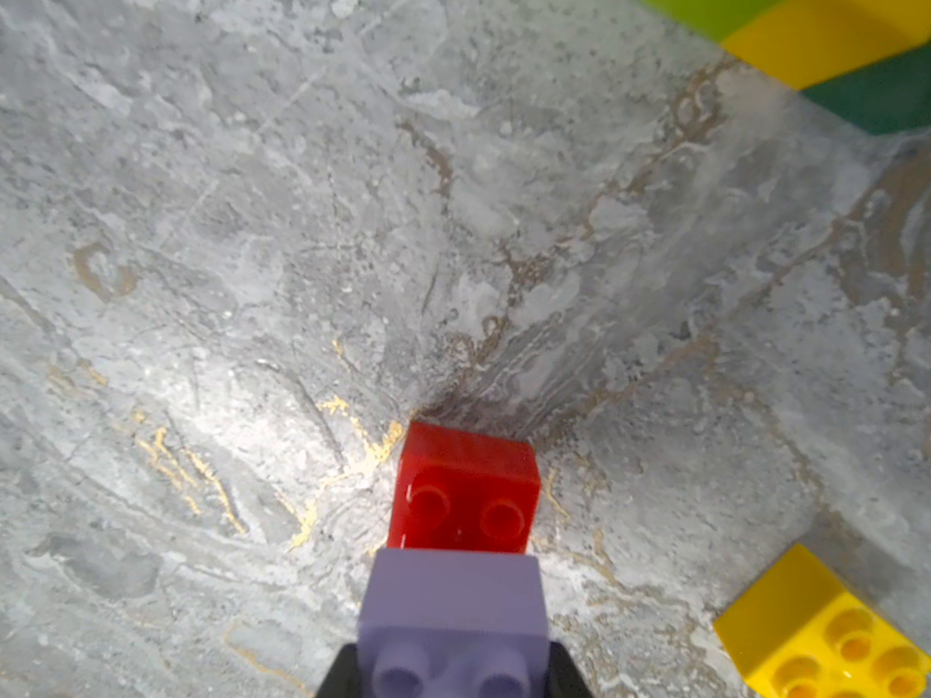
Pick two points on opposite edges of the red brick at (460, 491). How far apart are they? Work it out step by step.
Actual size: about 3.1 cm
Edges: (395, 482), (537, 503)
Size in the image = sqrt((537 - 395)^2 + (503 - 482)^2) = 144 px
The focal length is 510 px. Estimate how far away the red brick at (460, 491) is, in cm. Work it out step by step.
Distance = focal length * actual size / size in the image = 510 * 3.1 / 144 = 11.0 cm
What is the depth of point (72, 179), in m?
0.112
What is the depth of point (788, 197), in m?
0.111
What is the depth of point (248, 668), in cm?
15.0
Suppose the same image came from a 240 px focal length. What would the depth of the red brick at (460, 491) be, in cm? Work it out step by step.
Distance = focal length * actual size / size in the image = 240 * 3.1 / 144 = 5.2 cm
